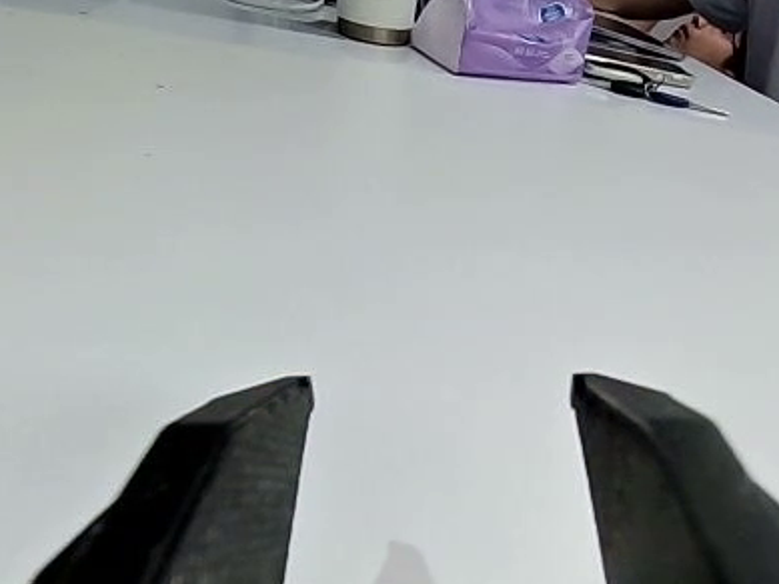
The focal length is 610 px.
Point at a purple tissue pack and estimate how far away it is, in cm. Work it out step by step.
Location: (505, 25)
Endpoints: (422, 13), (591, 31)
Apparent size = √((591 − 422)² + (31 − 13)²) = 170 px
Real size ≈ 13.3 cm
Depth = focal length × real size / apparent size = 610 × 13.3 / 170 = 47.7 cm
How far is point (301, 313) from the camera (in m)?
0.183
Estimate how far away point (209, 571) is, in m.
0.064
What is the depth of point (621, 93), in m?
0.526
